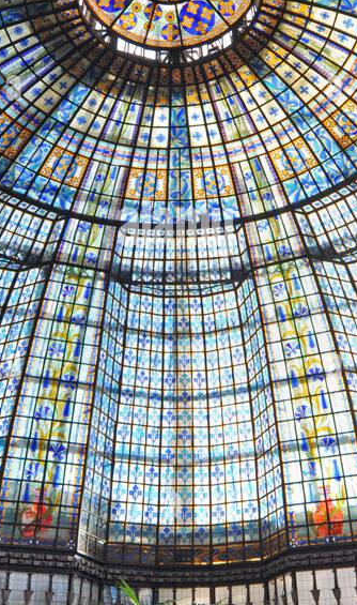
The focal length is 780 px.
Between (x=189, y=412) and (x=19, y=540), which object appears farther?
(x=189, y=412)

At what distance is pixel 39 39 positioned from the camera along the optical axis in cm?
4169

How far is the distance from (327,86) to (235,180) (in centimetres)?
901

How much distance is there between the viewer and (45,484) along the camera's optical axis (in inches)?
1975

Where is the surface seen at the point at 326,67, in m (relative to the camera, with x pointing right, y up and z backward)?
(8.36, 13.26, -43.60)

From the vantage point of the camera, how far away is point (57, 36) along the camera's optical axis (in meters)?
41.8

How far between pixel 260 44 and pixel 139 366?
82.3 ft

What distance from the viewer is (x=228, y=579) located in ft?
170

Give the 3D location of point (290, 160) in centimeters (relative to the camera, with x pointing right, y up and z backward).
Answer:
(703, 900, -4877)

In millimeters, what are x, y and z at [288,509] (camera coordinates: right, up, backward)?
(6963, -13045, -49940)

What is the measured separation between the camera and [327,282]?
2070 inches

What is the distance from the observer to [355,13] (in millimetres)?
40170

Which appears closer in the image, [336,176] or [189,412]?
[336,176]

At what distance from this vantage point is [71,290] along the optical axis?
2087 inches

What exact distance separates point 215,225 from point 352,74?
14114 millimetres

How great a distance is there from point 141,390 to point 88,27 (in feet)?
87.1

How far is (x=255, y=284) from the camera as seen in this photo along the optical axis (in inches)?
2113

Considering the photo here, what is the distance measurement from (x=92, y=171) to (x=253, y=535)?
26512mm

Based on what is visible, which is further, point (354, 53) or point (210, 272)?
point (210, 272)

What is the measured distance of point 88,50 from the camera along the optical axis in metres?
43.0

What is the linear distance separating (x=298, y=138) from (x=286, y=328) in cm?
1297
